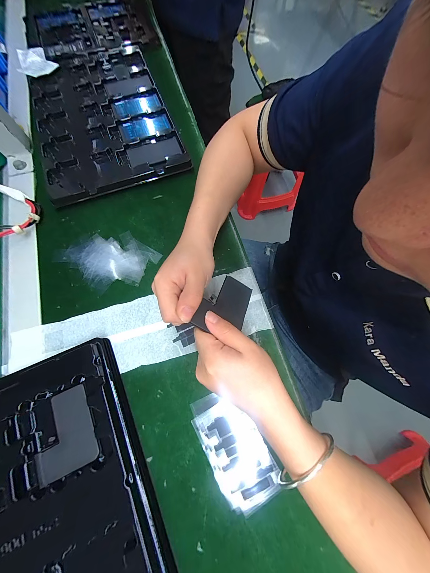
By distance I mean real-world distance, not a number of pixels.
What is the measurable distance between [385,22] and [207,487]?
0.460 meters

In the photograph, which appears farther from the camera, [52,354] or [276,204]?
[276,204]

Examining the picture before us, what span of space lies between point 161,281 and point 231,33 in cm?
72.4

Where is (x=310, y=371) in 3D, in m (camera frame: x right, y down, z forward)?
(0.218, 0.194, 0.442)

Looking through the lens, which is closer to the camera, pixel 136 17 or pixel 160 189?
pixel 160 189

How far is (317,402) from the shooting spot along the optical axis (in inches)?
18.18

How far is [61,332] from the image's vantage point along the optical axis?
0.850ft

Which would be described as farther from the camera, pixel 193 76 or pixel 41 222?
pixel 193 76

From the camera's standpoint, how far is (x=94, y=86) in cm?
36.0

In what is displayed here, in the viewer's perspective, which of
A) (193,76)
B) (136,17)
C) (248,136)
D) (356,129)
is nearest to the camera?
(356,129)

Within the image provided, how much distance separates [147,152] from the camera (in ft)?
1.070

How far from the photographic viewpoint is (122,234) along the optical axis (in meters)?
0.302

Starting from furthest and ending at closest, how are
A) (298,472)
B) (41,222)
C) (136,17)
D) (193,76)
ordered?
(193,76)
(136,17)
(41,222)
(298,472)

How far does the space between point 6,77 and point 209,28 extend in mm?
469

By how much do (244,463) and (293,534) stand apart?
8.3cm

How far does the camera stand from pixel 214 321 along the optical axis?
0.186 meters

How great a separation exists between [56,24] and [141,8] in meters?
0.194

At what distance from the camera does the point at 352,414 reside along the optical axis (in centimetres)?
98.0

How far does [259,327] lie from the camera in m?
0.264

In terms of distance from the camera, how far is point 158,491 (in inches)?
8.35

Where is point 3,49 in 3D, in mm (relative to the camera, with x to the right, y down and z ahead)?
(-441, -494, 405)

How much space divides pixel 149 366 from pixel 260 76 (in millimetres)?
2025

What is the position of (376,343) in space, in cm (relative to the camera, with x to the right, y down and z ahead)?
(17.1, 6.1, 20.6)
